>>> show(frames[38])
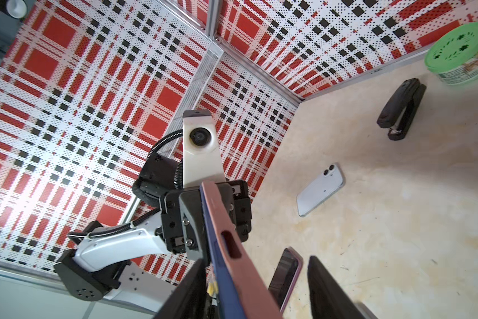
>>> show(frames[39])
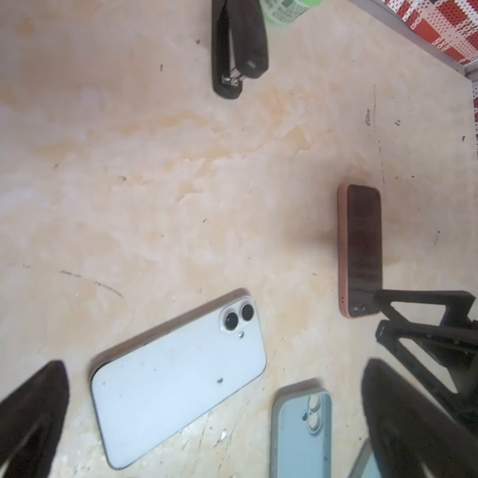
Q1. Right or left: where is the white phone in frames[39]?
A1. left

